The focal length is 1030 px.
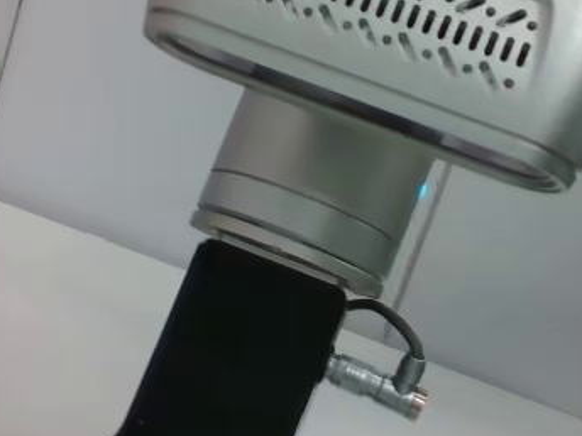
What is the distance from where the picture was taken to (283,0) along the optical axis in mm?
218

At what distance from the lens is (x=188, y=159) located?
0.865 m

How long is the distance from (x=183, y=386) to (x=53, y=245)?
1.887 ft

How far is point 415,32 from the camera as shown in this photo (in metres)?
0.213

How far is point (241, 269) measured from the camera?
25.6 cm

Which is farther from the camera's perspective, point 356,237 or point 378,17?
point 356,237

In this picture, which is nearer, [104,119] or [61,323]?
[61,323]

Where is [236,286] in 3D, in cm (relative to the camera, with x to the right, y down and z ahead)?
(-1.4, 1.7, 25.6)

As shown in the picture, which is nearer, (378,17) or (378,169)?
(378,17)

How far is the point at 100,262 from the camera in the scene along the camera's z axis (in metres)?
0.803

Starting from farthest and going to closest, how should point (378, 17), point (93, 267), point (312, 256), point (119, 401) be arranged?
1. point (93, 267)
2. point (119, 401)
3. point (312, 256)
4. point (378, 17)

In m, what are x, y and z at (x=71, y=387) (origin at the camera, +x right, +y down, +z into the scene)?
(-0.121, 0.094, 0.572)

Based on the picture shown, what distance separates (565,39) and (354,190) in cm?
6.6

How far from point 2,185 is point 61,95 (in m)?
0.096

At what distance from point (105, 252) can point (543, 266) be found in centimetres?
35.4

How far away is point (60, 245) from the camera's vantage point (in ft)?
2.667

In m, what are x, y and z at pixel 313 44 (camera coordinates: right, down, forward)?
(0.005, -0.037, 0.217)

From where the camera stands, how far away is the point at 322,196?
251mm

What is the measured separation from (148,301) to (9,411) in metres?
0.234

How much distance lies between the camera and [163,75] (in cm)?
85.8

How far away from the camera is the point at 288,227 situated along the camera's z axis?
25.0cm

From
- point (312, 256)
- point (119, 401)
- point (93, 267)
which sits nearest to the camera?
point (312, 256)

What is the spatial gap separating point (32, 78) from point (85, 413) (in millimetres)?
415
